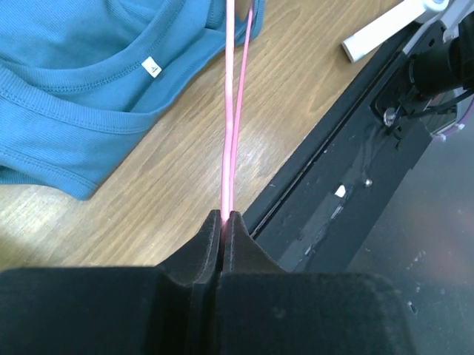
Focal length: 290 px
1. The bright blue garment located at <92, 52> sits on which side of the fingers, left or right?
left
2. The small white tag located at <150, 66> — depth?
approx. 27.2 cm
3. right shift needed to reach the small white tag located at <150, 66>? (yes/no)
no
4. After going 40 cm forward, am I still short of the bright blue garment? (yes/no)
no
